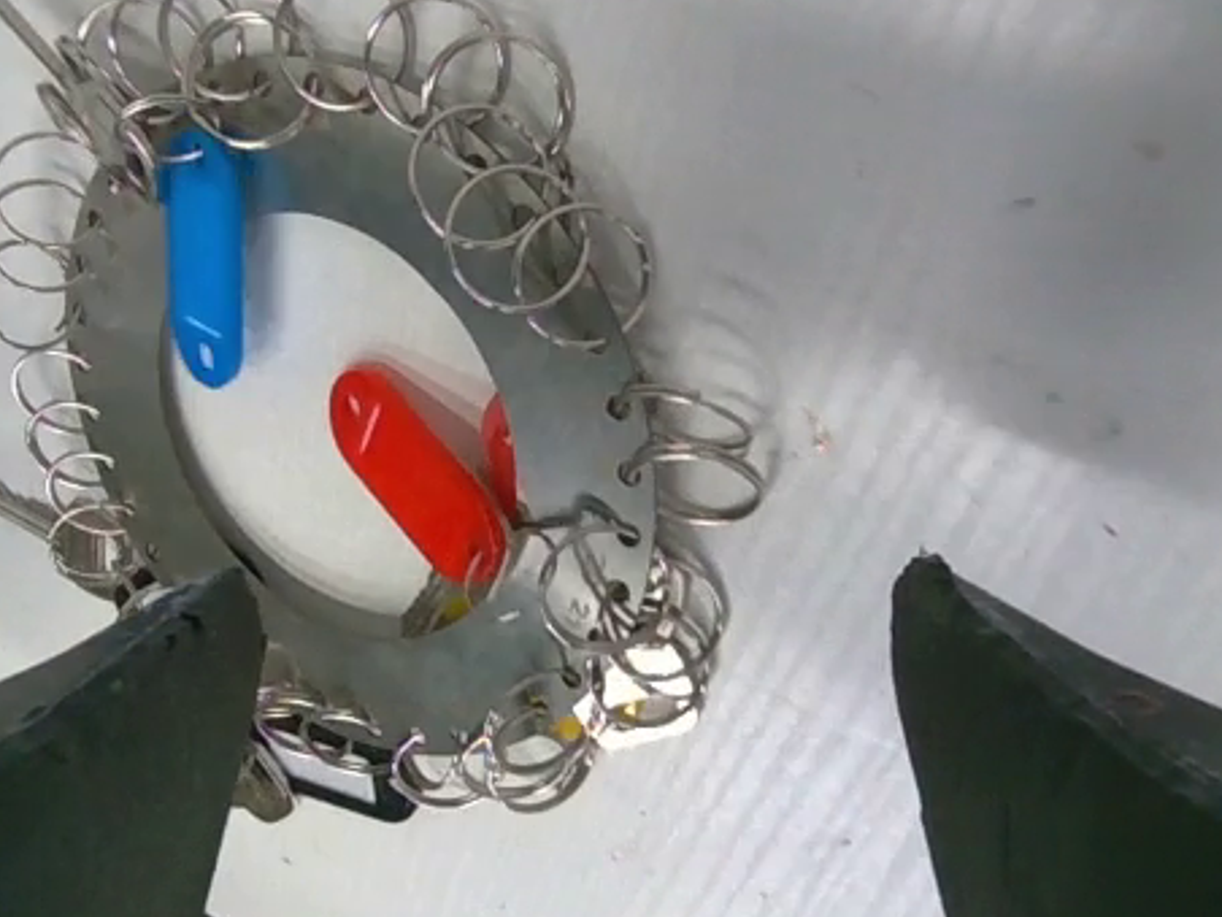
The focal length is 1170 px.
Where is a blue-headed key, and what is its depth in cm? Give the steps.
Position in the image: (204, 171)
Endpoints: (199, 130), (216, 389)
Size in pixels = √((216 − 199)² + (389 − 130)²) = 260 px
Physical size ≈ 4.9 cm
Distance from the camera = focal length × physical size / size in pixels = 1170 × 4.9 / 260 = 22.1 cm
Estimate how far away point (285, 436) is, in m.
0.237
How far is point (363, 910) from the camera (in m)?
0.288
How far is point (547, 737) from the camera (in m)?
0.230
